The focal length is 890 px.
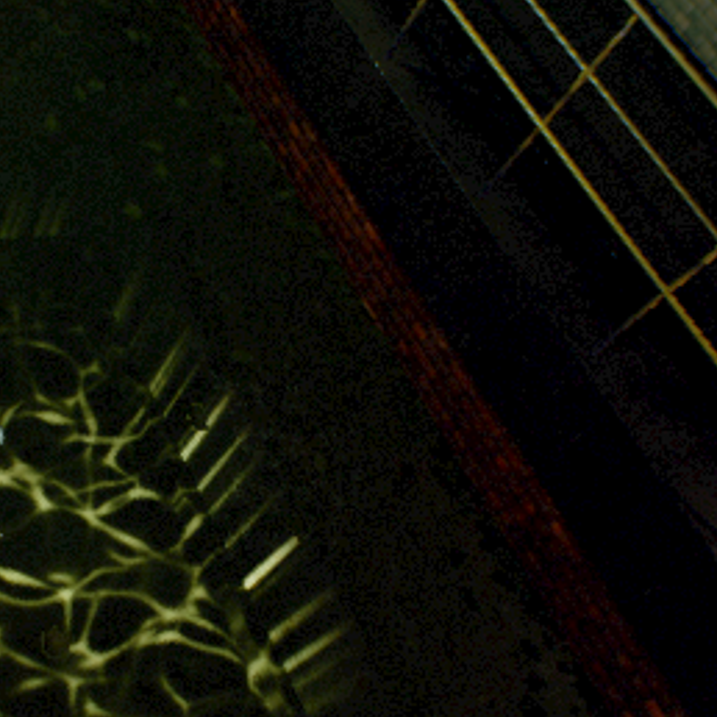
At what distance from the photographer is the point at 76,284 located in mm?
9663

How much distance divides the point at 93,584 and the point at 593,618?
4694 mm

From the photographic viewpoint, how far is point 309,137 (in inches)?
277

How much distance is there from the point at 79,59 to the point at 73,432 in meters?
3.56

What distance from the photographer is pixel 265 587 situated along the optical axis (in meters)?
8.12

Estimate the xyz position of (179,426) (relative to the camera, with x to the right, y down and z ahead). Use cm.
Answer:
(-185, 72, 886)

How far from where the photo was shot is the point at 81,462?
8.76m

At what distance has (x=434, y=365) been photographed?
6.39m

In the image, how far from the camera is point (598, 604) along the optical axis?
5.67 m

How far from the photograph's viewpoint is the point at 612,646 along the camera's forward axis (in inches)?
221

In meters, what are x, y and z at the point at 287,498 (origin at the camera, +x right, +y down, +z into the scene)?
(-0.65, 1.26, 7.73)

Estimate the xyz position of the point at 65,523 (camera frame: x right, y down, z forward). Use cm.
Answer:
(-293, 166, 837)

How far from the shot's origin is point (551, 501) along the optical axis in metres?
5.75

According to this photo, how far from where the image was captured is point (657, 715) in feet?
17.9
